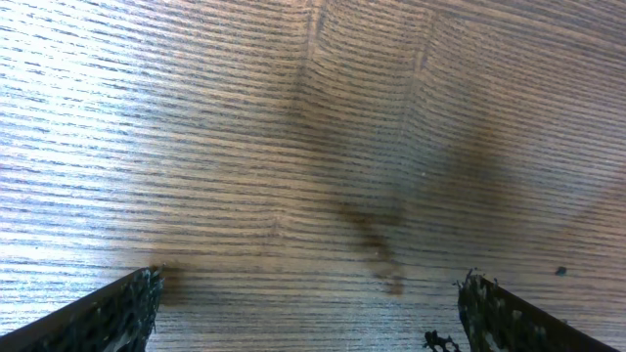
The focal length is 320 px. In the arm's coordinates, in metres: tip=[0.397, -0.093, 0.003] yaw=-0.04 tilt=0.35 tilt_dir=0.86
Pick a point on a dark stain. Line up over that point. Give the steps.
Dark stain: pixel (380, 256)
Spot straight below the gripper: (302, 268)
Error right in the image ≈ 0.028 m
Error up in the image ≈ 0.002 m
Image right, in the arm's axes = (cos(yaw), sin(yaw)) = (cos(-0.04), sin(-0.04)) = (0.999, -0.040)
Image up, in the arm's axes = (-sin(yaw), cos(yaw)) = (0.040, 0.999)
Move = error right · image right + error up · image up = 0.028 · (0.999, -0.040) + 0.002 · (0.040, 0.999) = (0.028, 0.001) m
Goal = tip + move = (0.397, -0.093) + (0.028, 0.001) = (0.425, -0.092) m
Length of the move = √(0.028² + 0.001²) = 0.028 m
Lined up already (within 0.02 m)? 0.028 ≥ 0.02, so no
